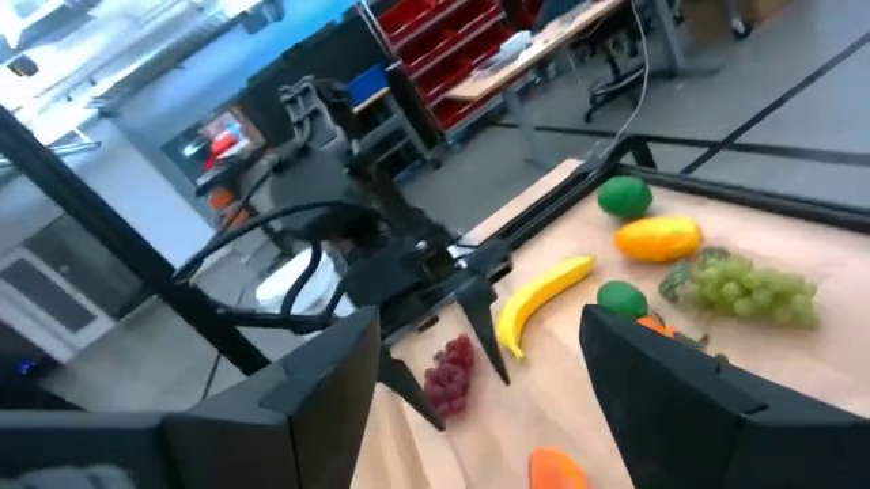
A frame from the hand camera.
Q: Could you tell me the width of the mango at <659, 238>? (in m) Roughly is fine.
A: 0.06
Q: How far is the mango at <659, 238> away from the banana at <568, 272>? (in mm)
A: 131
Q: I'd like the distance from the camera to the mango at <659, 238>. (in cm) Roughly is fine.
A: 55
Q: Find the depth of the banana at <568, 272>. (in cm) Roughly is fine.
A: 63
